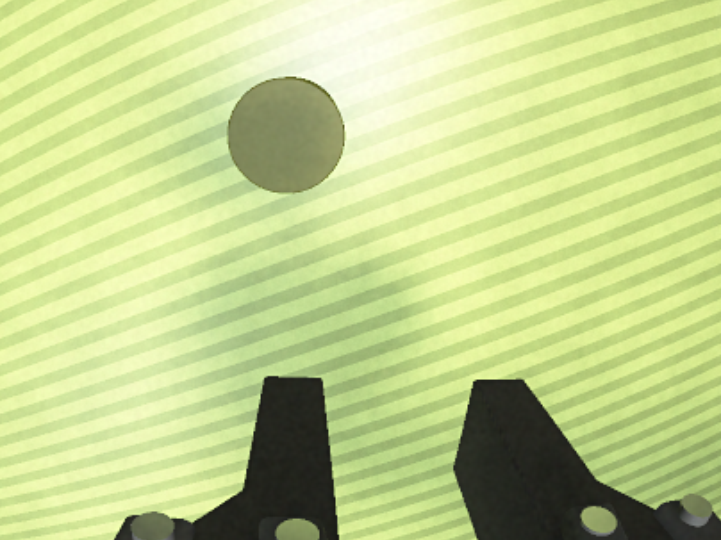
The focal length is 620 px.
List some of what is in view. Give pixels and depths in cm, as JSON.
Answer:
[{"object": "cylinder", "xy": [286, 134], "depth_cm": 19.7}]

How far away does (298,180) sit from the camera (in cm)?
20.2

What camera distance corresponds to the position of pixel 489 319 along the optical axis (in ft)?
0.864

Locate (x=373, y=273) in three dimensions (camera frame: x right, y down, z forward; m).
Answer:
(0.005, 0.001, 0.254)

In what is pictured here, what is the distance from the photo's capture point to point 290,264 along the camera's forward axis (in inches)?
9.87

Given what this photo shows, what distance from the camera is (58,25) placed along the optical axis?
0.701 ft

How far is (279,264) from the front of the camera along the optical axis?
0.250 metres

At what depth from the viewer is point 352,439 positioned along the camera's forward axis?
27.8cm

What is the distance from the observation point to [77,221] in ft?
0.785

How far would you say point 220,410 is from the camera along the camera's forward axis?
0.886 ft

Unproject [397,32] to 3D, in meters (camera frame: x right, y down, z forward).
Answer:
(0.016, -0.090, 0.225)
